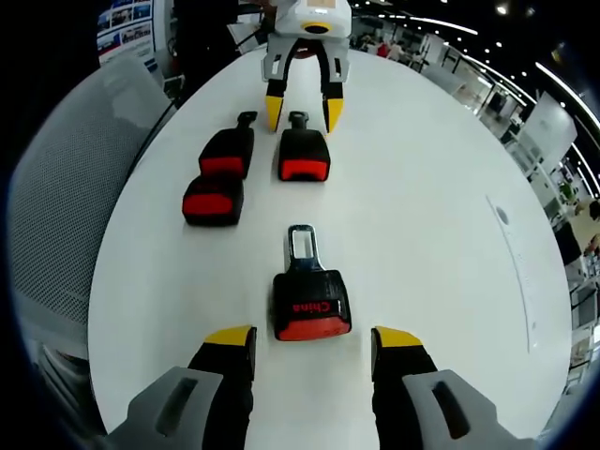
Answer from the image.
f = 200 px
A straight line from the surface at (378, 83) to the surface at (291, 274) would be 62.1 centimeters long.
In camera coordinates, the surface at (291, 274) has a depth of 13.2 centimeters.
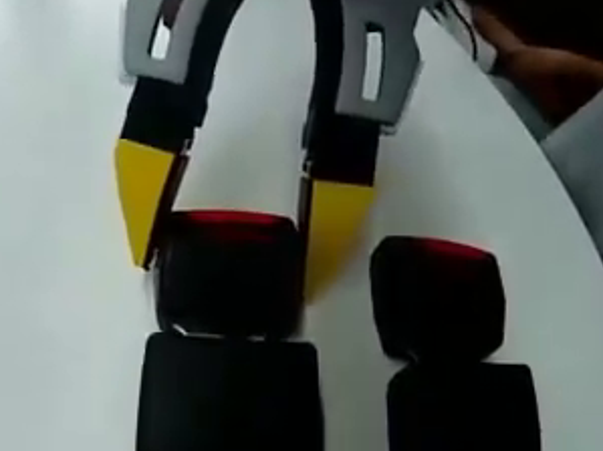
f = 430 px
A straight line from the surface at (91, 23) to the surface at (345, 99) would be 29.3 centimeters long.
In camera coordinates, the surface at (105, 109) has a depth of 23.0 centimeters.
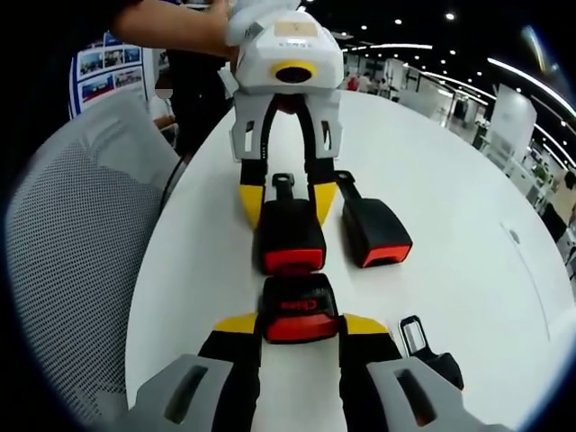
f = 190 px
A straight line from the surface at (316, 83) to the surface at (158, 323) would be 23.1 centimeters long.
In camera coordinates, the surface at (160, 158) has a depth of 23.6 centimeters.
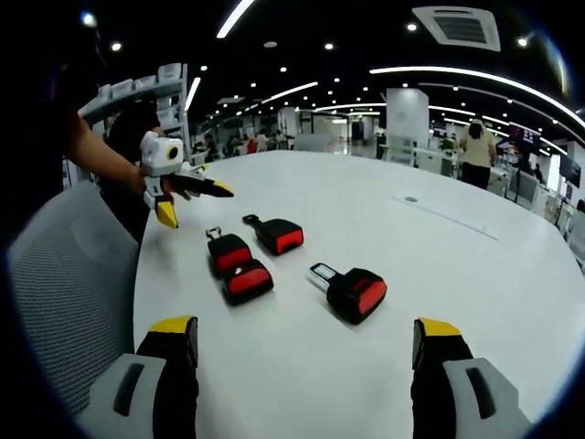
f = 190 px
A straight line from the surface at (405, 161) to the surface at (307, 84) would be 401.0 centimeters long.
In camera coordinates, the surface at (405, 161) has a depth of 275.1 centimeters.
